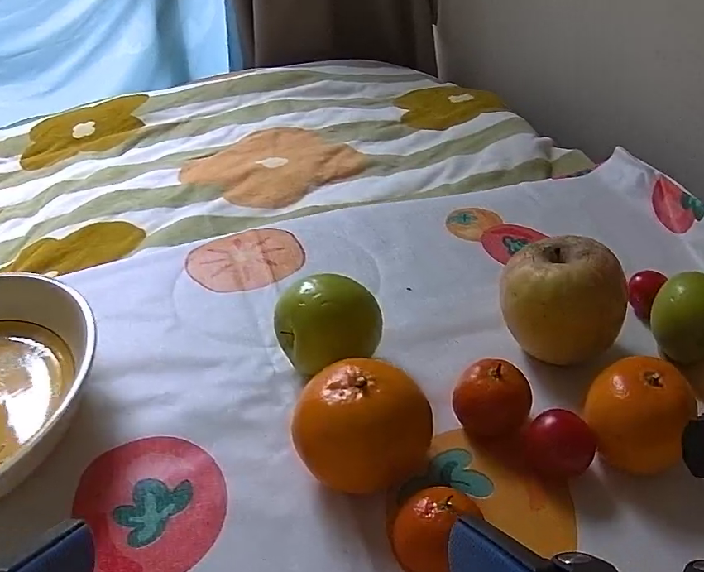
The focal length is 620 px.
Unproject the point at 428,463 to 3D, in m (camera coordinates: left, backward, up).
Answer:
(-0.037, -0.276, -0.081)

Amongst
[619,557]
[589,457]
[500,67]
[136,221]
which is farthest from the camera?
[500,67]

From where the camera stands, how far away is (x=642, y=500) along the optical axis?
0.254 m

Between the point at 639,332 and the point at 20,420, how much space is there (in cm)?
36.2

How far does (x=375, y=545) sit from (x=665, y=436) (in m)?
0.140

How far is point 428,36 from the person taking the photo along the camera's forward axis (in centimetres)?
154.1

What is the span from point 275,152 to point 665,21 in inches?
27.62

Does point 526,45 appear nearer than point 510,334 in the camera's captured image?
No

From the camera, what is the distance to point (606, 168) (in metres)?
0.521

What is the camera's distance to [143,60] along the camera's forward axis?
4.981ft

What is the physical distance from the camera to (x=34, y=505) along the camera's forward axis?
251 millimetres

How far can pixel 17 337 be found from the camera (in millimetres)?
341

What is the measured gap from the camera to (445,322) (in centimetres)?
36.0

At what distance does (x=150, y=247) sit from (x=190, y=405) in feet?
1.585

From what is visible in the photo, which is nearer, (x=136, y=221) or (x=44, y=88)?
(x=136, y=221)

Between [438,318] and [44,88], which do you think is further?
[44,88]

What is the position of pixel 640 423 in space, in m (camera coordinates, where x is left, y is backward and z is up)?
(-0.131, -0.250, -0.056)

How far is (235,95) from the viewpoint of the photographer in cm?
120.9

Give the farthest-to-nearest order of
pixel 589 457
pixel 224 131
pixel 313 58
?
pixel 313 58 > pixel 224 131 > pixel 589 457

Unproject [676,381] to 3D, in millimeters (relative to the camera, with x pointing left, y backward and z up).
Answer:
(-154, -260, -38)

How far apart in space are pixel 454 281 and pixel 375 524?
18.6cm

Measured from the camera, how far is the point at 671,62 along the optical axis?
0.891 meters

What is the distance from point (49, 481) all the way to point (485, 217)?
349 millimetres
